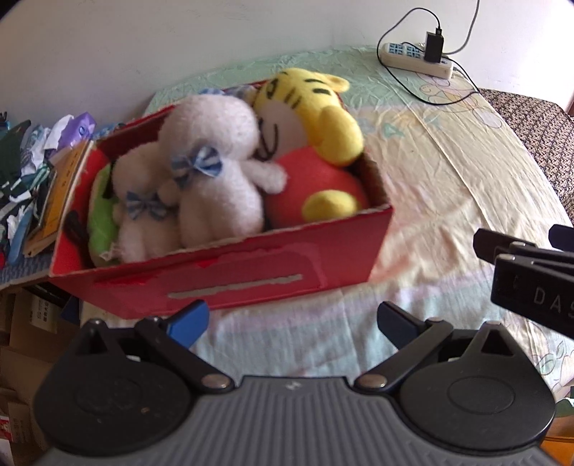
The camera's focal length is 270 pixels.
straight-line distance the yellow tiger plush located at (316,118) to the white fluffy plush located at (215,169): 82 millimeters
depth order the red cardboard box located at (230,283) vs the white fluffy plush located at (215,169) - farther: The red cardboard box
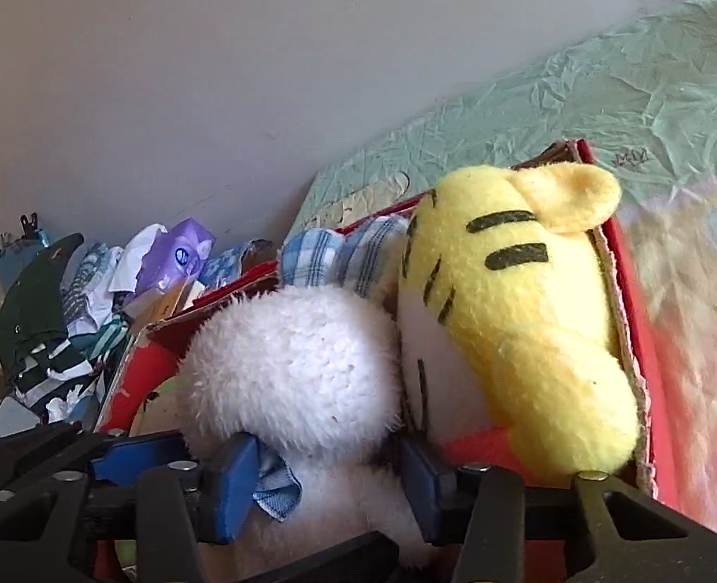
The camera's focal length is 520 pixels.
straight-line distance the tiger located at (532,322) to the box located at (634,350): 34 millimeters
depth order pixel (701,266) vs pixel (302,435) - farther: Pixel (701,266)
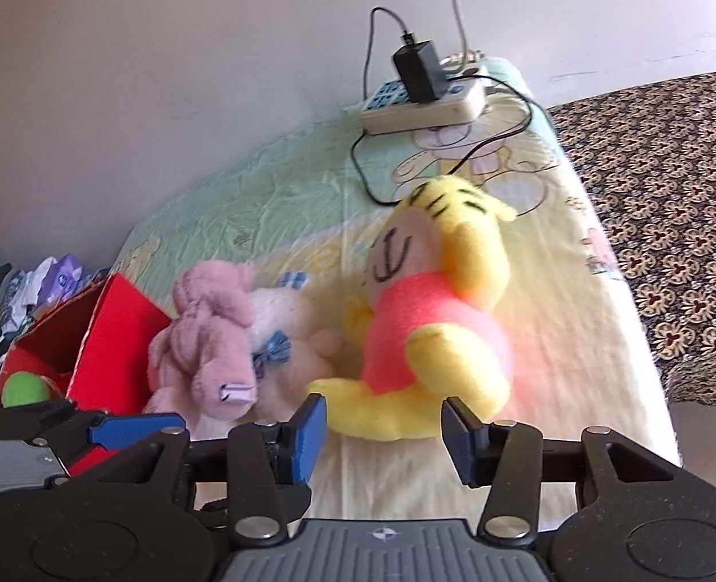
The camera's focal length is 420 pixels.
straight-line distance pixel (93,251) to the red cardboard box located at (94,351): 739 millimeters
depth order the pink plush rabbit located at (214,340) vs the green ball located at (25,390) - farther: The green ball
